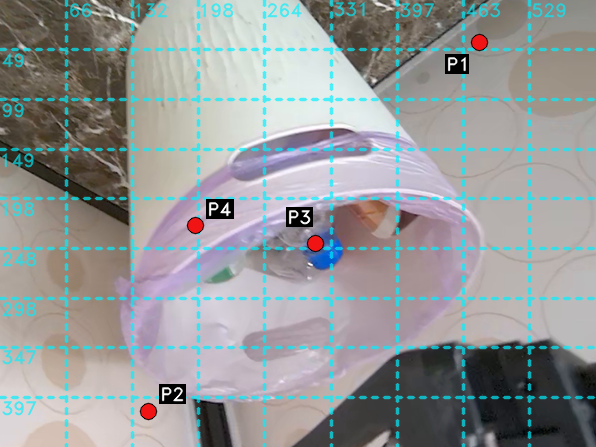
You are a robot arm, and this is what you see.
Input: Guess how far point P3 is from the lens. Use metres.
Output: Roughly 0.405 meters.
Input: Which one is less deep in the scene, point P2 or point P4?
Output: Point P4.
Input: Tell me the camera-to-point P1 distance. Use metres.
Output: Roughly 0.660 meters.
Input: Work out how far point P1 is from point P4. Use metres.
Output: Roughly 0.529 meters.
